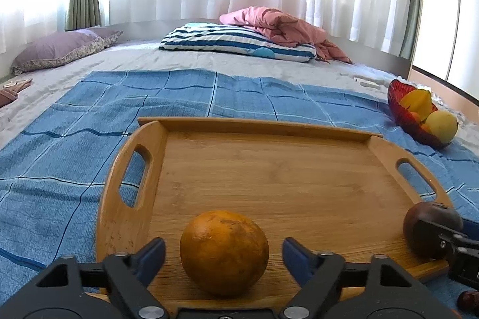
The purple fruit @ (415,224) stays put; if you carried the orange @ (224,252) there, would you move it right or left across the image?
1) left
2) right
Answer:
2
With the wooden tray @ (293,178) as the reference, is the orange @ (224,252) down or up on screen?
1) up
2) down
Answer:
2
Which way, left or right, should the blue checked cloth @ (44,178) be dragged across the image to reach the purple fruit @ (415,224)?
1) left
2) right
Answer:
2
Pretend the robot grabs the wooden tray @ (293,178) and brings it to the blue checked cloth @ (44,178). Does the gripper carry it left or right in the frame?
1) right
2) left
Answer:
2
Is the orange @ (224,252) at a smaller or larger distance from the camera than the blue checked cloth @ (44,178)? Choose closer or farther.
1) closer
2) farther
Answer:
1
